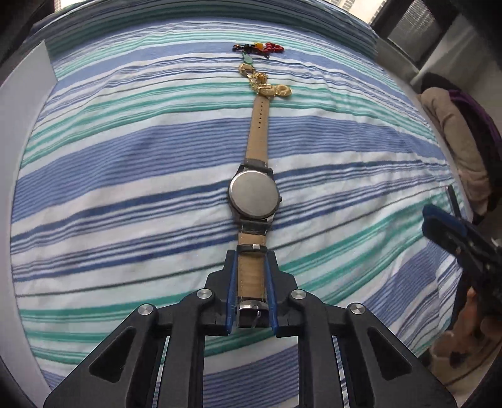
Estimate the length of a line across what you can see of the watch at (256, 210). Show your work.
True span: about 3.0 cm
Edge pixels: (232, 212), (276, 209)
Apparent span = sqrt((276 - 232)^2 + (212 - 209)^2) = 44 px
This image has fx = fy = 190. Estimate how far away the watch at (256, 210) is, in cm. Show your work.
Distance from the camera = focal length * true span / apparent span = 190 * 3.0 / 44 = 13.0 cm
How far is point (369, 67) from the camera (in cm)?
38.8
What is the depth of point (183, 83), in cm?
17.6
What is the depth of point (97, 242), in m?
0.105
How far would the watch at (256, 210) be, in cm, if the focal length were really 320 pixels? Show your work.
Distance from the camera = focal length * true span / apparent span = 320 * 3.0 / 44 = 21.8 cm
